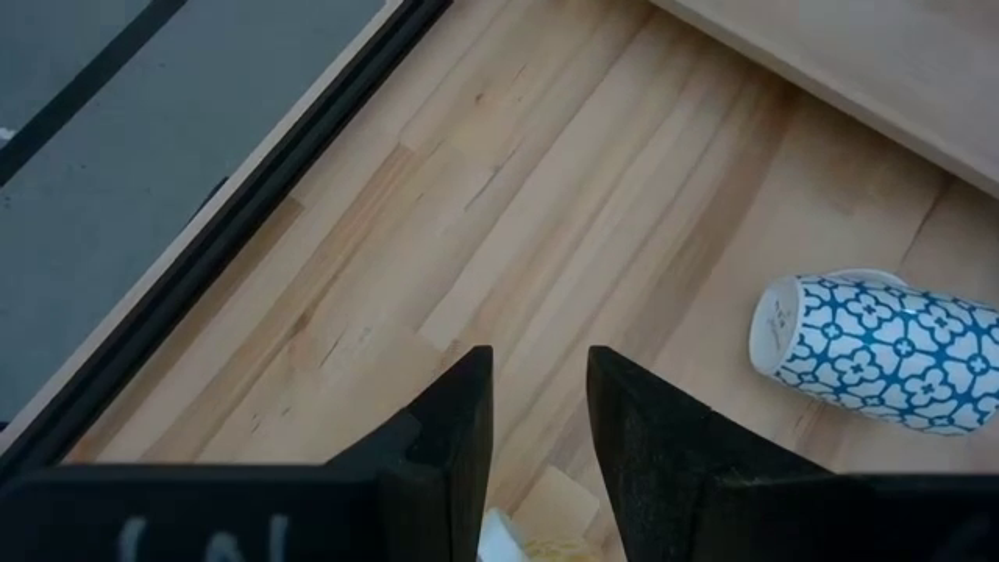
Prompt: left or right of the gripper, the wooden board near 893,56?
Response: Right.

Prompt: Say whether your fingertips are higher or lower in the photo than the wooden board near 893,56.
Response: Lower.

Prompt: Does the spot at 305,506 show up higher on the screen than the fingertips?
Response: No.

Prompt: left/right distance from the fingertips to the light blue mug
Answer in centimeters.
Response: Right by 19.4 centimeters.

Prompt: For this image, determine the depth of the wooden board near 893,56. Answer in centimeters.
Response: 34.4 centimeters.

